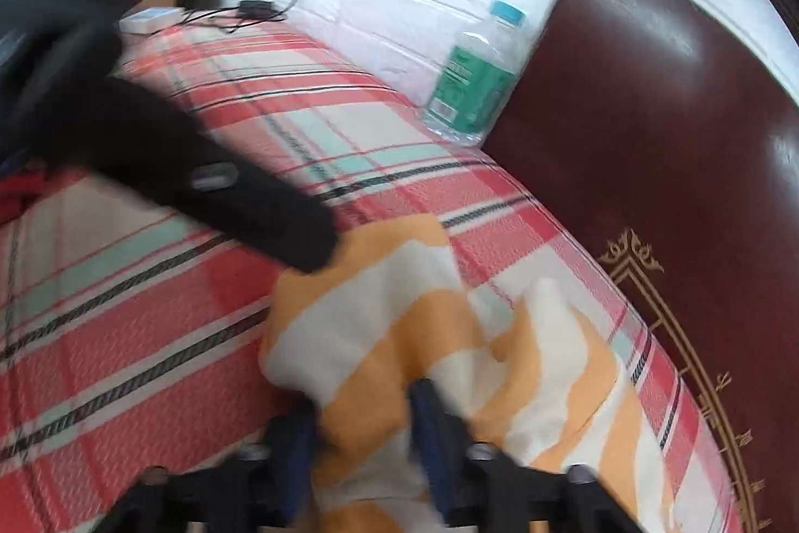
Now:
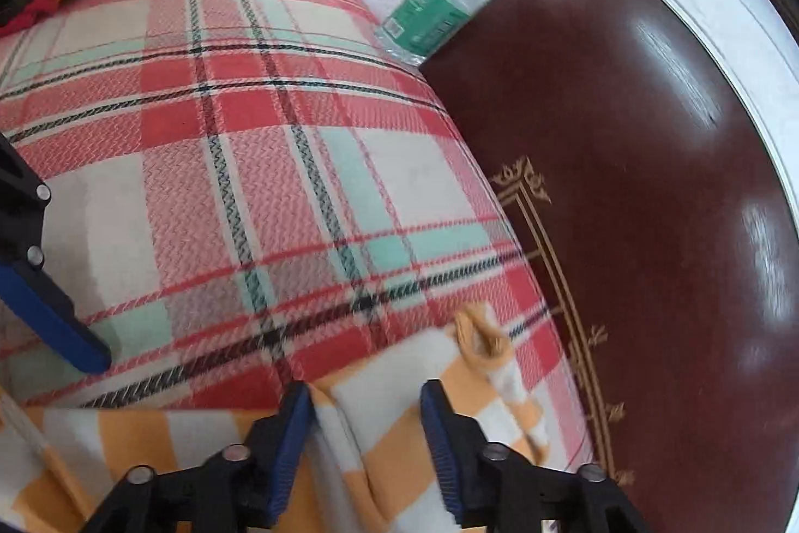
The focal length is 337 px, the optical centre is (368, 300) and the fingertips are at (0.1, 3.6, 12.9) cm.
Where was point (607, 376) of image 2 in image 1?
[734, 412]
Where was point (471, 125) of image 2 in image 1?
[559, 204]
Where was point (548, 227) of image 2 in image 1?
[665, 295]
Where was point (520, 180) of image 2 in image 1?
[628, 254]
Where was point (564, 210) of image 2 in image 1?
[676, 274]
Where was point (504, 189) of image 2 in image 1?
[614, 266]
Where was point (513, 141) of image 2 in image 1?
[609, 212]
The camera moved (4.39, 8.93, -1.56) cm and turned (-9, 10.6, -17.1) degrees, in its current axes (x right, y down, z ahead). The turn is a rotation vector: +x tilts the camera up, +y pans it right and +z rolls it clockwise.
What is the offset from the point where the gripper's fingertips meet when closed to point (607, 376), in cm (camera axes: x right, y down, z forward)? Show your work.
Same point in image 1: (734, 412)
Lens distortion: too large to triangulate
Depth ≈ 23.0 cm
Right of the camera ≈ 20.5 cm
Down from the camera ≈ 6.5 cm
From the fingertips = (right, down, depth) - fingertips = (20.5, 6.5, 23.0) - (0.1, 3.6, 12.9) = (20.4, 2.9, 10.1) cm
Between the fingers? no
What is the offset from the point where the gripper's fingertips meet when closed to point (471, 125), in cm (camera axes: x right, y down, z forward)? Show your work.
Same point in image 1: (559, 204)
Lens distortion: too large to triangulate
Depth ≈ 27.5 cm
Right of the camera ≈ 9.7 cm
Down from the camera ≈ -16.4 cm
From the fingertips = (right, down, depth) - fingertips = (9.7, -16.4, 27.5) - (0.1, 3.6, 12.9) = (9.6, -20.0, 14.6) cm
Between the fingers? no
